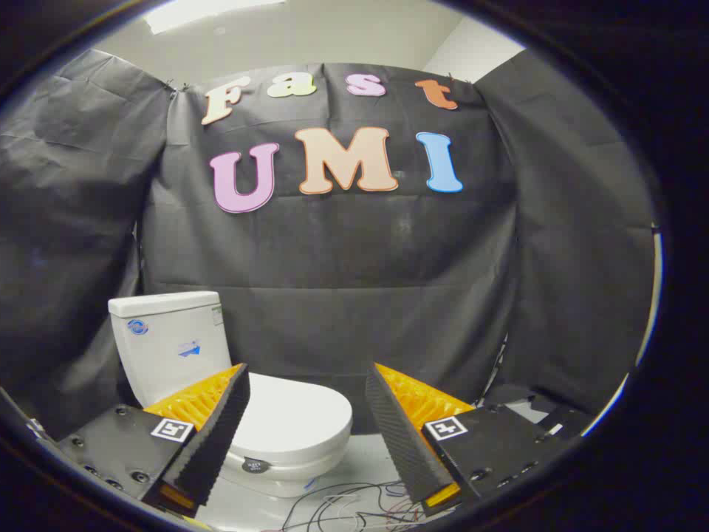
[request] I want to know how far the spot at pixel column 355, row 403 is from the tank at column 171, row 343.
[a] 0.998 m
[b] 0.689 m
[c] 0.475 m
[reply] [b]
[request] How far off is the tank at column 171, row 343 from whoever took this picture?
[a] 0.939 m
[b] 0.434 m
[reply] [b]
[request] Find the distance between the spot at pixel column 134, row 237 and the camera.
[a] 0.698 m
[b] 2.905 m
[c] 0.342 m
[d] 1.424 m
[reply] [a]
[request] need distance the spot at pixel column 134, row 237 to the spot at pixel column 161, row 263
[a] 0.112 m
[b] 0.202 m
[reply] [b]
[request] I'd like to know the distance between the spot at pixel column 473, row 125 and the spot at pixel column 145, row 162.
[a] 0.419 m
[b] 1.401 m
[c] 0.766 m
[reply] [b]
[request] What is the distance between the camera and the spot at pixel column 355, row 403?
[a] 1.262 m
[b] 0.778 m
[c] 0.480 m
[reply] [b]
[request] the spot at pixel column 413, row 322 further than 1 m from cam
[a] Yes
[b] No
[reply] [b]
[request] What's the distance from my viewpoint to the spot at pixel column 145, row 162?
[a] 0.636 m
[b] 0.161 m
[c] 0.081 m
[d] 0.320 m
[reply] [a]
